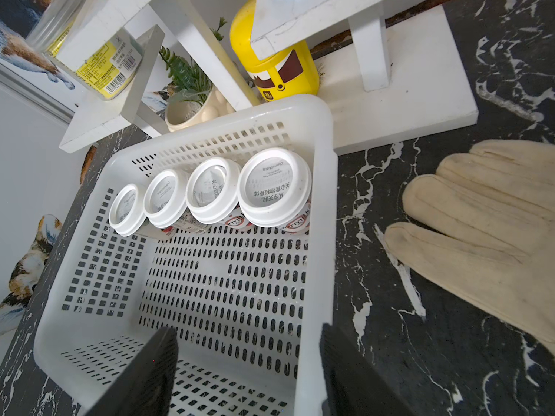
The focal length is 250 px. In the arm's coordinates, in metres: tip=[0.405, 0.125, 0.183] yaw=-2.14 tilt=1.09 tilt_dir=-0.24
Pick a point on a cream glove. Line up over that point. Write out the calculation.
Cream glove: pixel (517, 202)
Going straight down, the gripper lands at: (306, 344)
Offset right in the picture ≈ 0.144 m
Offset up in the picture ≈ 0.091 m
Picture right, in the arm's axes = (cos(yaw), sin(yaw)) = (cos(-2.14), sin(-2.14)) = (-0.539, -0.842)
Picture up, in the arm's axes = (-sin(yaw), cos(yaw)) = (0.842, -0.539)
Move = offset right × picture right + offset up × picture up = 0.144 × (-0.539, -0.842) + 0.091 × (0.842, -0.539) = (-0.001, -0.170) m
New position = tip + move = (0.405, 0.125) + (-0.001, -0.170) = (0.404, -0.045) m
Distance to move = √((-0.001)² + (-0.170)²) = 0.170 m
Lined up before the move (within 0.02 m)? 0.170 ≥ 0.02, so no
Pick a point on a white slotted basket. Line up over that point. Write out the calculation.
White slotted basket: pixel (241, 290)
Going straight down, the gripper lands at: (306, 344)
Offset right in the picture ≈ -0.109 m
Offset up in the picture ≈ 0.056 m
Picture right, in the arm's axes = (cos(yaw), sin(yaw)) = (cos(-2.14), sin(-2.14)) = (-0.539, -0.842)
Picture up, in the arm's axes = (-sin(yaw), cos(yaw)) = (0.842, -0.539)
Move = offset right × picture right + offset up × picture up = -0.109 × (-0.539, -0.842) + 0.056 × (0.842, -0.539) = (0.106, 0.062) m
New position = tip + move = (0.405, 0.125) + (0.106, 0.062) = (0.511, 0.187) m
Distance to move = √(0.106² + 0.062²) = 0.123 m
Lined up before the move (within 0.02 m)? 0.123 ≥ 0.02, so no
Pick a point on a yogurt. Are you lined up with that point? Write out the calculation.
Yogurt: pixel (275, 176)
Going straight down, the gripper lands at: (306, 344)
Offset right in the picture ≈ -0.025 m
Offset up in the picture ≈ 0.130 m
Picture right, in the arm's axes = (cos(yaw), sin(yaw)) = (cos(-2.14), sin(-2.14)) = (-0.539, -0.842)
Picture up, in the arm's axes = (-sin(yaw), cos(yaw)) = (0.842, -0.539)
Move = offset right × picture right + offset up × picture up = -0.025 × (-0.539, -0.842) + 0.130 × (0.842, -0.539) = (0.123, -0.049) m
New position = tip + move = (0.405, 0.125) + (0.123, -0.049) = (0.528, 0.076) m
Distance to move = √(0.123² + (-0.049)²) = 0.132 m
Lined up (within 0.02 m)? 0.132 ≥ 0.02, so no
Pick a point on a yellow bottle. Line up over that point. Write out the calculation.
Yellow bottle: pixel (285, 75)
Going straight down, the gripper lands at: (306, 344)
Offset right in the picture ≈ -0.004 m
Offset up in the picture ≈ 0.251 m
Picture right, in the arm's axes = (cos(yaw), sin(yaw)) = (cos(-2.14), sin(-2.14)) = (-0.539, -0.842)
Picture up, in the arm's axes = (-sin(yaw), cos(yaw)) = (0.842, -0.539)
Move = offset right × picture right + offset up × picture up = -0.004 × (-0.539, -0.842) + 0.251 × (0.842, -0.539) = (0.213, -0.132) m
New position = tip + move = (0.405, 0.125) + (0.213, -0.132) = (0.618, -0.007) m
Distance to move = √(0.213² + (-0.132)²) = 0.251 m
Lined up before the move (within 0.02 m)? 0.251 ≥ 0.02, so no
